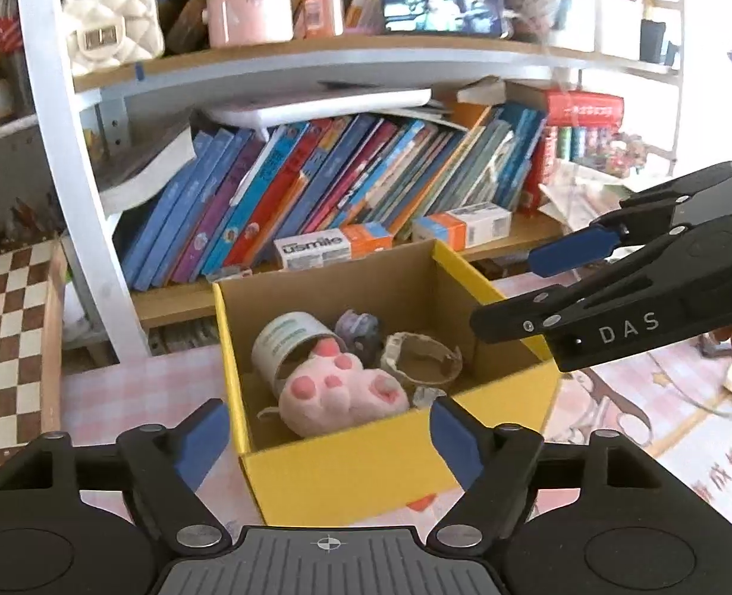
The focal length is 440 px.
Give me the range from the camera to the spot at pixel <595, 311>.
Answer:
12.4 centimeters
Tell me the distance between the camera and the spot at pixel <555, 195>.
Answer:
63.1 centimeters
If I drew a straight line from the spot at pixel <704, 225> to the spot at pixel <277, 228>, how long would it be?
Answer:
50.1 centimeters
